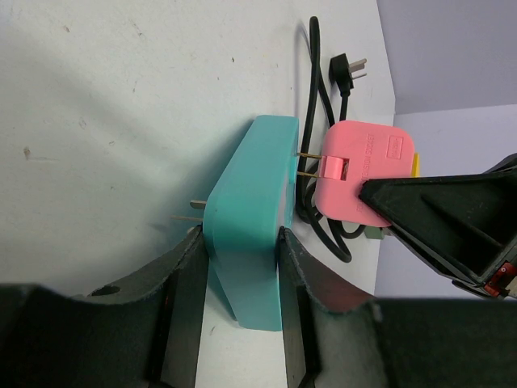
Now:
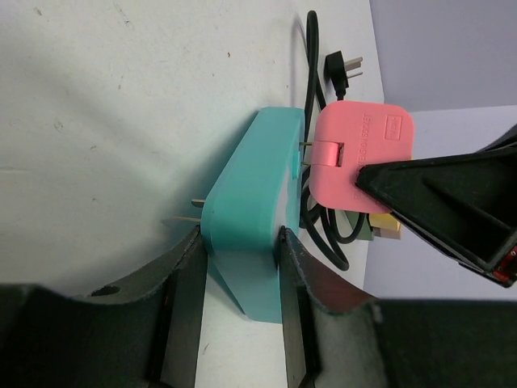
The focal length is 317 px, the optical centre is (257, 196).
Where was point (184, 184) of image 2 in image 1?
[191, 177]
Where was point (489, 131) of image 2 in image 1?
[502, 130]
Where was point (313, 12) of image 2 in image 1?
[315, 18]
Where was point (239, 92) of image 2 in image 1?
[243, 94]
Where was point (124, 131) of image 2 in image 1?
[138, 129]
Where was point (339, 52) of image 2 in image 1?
[344, 55]
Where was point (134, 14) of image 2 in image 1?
[146, 27]
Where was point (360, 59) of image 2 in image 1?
[364, 61]
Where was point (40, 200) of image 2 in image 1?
[68, 186]
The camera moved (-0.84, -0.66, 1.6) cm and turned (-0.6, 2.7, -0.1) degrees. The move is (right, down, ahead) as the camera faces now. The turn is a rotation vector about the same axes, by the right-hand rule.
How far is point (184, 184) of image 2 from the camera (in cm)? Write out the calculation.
In image 1: (191, 177)
Lens distortion: small
Corrected for the turn = (191, 177) rotated by (0.6, -2.7, 0.1) degrees = (175, 173)
Parallax in y = 173 - 184 = -11 px
Pixels from centre = 173 - 196 = -23 px
Depth = (focal length * move down - pixels from centre * move ahead) / parallax = (317 * (-0.66) - (-23) * 1.6) / (-11) = (-209.22 - (-36.8)) / (-11) = -172.42 / (-11) = 15.7 cm
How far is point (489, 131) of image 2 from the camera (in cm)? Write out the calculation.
In image 1: (502, 130)
Lens distortion: small
Corrected for the turn = (502, 130) rotated by (0.6, -2.7, 0.1) degrees = (480, 129)
Parallax in x = 480 - 489 = -9 px, too small to triangulate
Depth by eye: about 73.5 cm
